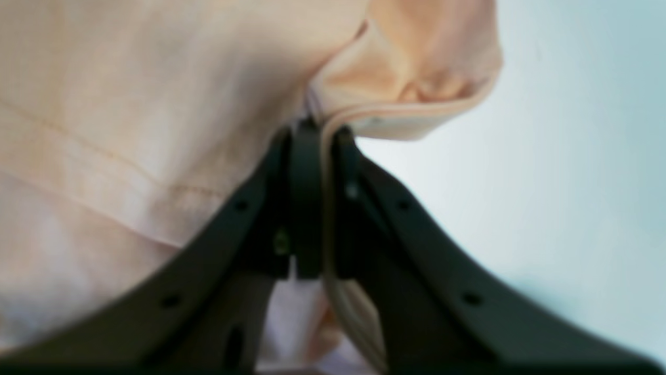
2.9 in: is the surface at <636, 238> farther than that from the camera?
yes

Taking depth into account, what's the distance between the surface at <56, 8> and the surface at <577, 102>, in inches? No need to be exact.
9

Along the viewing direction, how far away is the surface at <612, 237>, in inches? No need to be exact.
7

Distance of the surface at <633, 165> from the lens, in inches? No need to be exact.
7

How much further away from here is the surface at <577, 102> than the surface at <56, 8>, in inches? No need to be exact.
1

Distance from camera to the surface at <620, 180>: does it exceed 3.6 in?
yes

